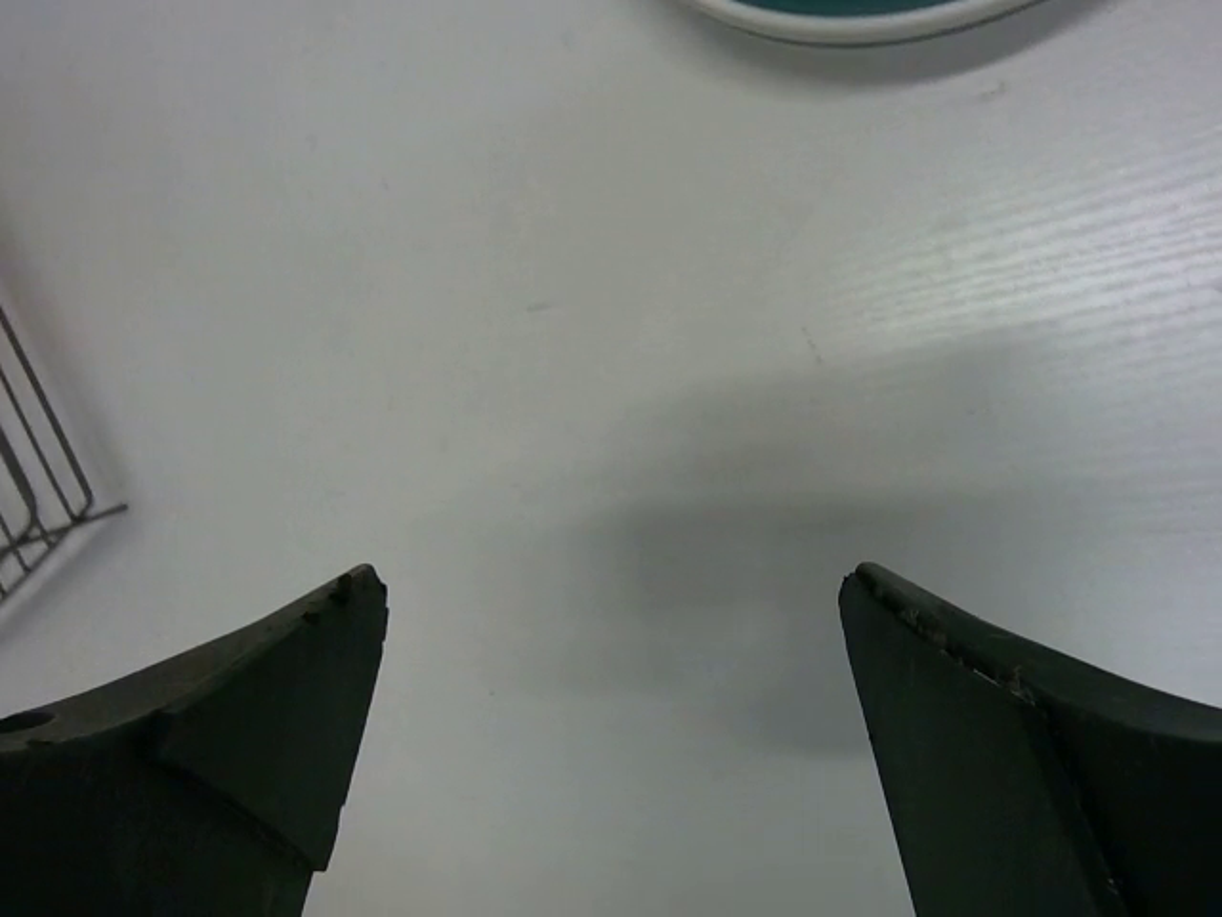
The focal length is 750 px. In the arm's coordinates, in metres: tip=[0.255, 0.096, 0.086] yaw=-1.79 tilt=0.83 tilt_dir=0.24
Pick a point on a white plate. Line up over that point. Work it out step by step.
White plate: at (871, 33)
Spot straight below the gripper: (746, 499)
Gap right in the image ~ 0.036 m
Gap up in the image ~ 0.126 m
Image right, in the arm's axes = (cos(yaw), sin(yaw)) = (cos(-1.79), sin(-1.79)) = (-0.217, -0.976)
Image up, in the arm's axes = (-sin(yaw), cos(yaw)) = (0.976, -0.217)
Move = gap right * image right + gap up * image up = 0.036 * (-0.217, -0.976) + 0.126 * (0.976, -0.217) = (0.115, -0.062) m
Target = tip + move = (0.255, 0.096) + (0.115, -0.062) = (0.370, 0.034) m
Distance to move = sqrt(0.115**2 + (-0.062)**2) = 0.131 m
Lined up to begin with (within 0.02 m)? 0.131 >= 0.02, so no
